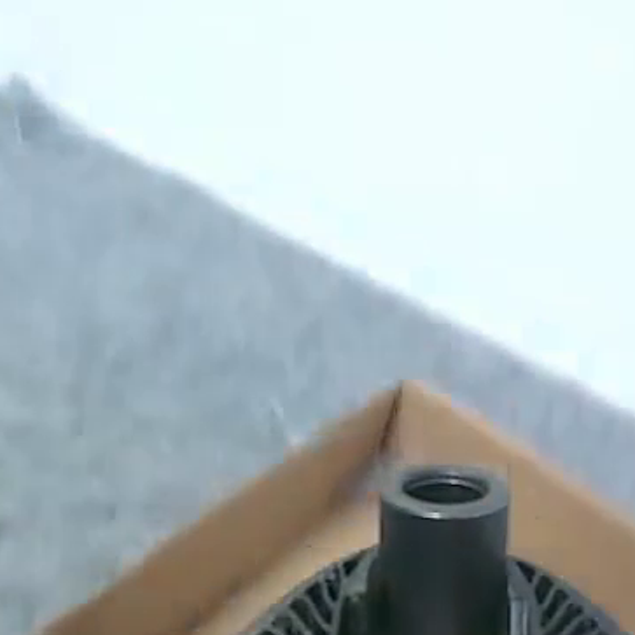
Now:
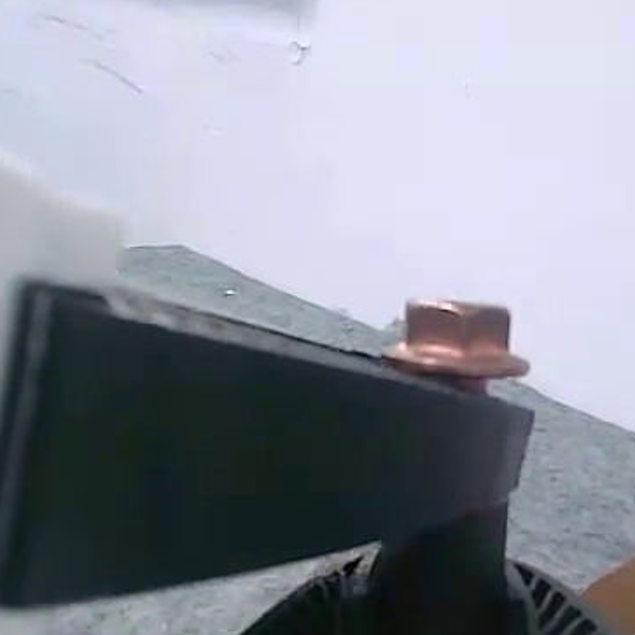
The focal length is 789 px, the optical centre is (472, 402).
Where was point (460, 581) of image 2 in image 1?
moved
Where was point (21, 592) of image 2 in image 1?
out of view
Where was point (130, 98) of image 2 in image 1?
out of view
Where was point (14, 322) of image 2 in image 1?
moved
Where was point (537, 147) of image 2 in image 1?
out of view
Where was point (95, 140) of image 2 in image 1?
out of view
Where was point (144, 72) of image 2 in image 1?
out of view
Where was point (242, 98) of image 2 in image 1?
out of view
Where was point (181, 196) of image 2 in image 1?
out of view
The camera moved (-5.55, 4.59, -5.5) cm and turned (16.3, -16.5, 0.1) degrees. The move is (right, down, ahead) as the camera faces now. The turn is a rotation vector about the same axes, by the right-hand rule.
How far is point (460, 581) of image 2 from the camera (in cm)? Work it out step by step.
Match in image 1: it moved, so can't triangulate
Depth by eye: about 11.3 cm
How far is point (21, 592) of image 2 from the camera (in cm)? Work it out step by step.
Match in image 1: out of view, so can't triangulate
Depth by eye: about 6.4 cm
